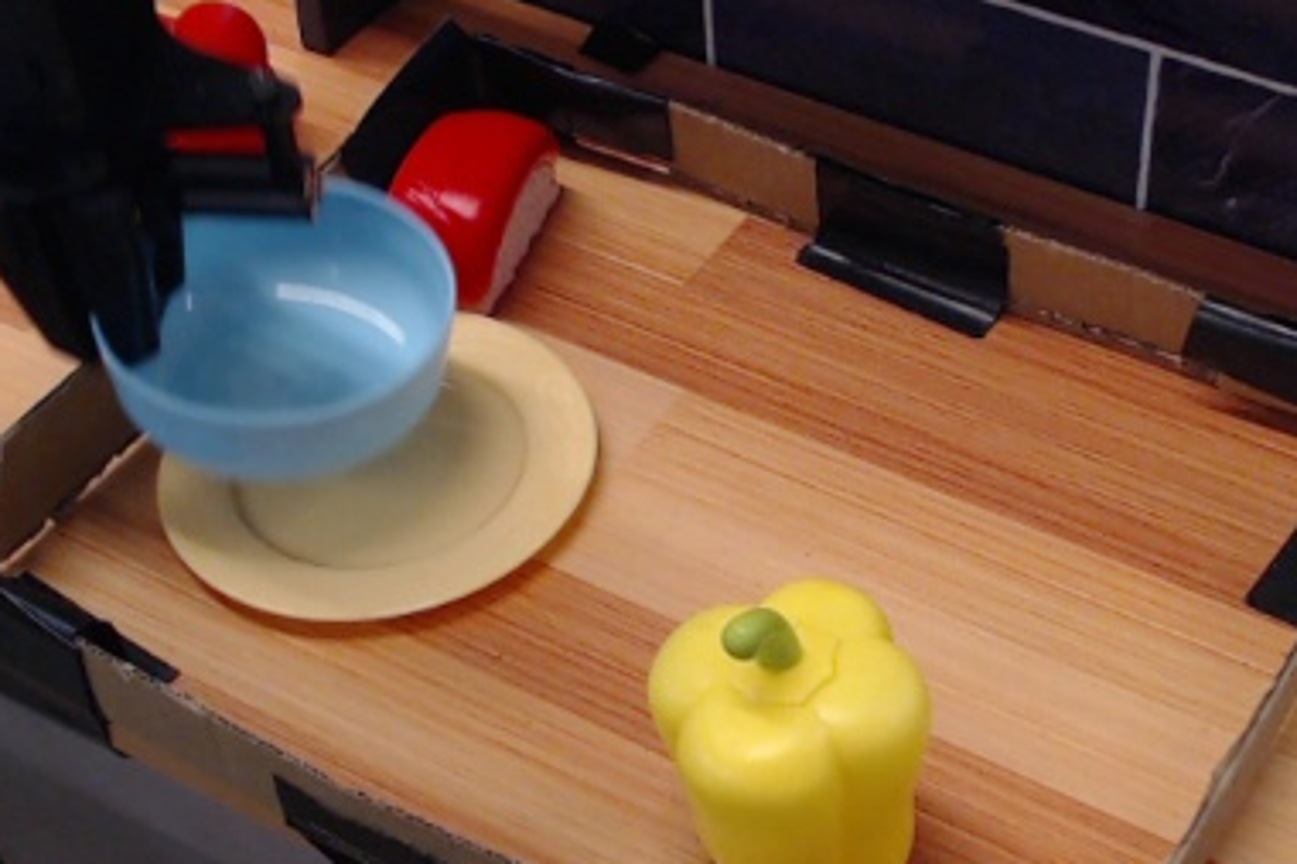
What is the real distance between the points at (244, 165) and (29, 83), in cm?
4.4
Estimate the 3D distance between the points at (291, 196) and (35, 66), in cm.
5.4
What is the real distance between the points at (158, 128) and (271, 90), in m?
0.022
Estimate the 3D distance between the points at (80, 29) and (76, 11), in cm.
0.3
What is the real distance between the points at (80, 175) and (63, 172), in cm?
0.4
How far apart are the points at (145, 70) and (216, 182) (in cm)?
2.5
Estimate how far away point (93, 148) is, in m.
0.416
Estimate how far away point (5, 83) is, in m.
0.384
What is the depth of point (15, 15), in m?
0.372
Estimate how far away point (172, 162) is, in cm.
41.3
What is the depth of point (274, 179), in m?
0.410
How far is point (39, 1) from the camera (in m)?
0.369
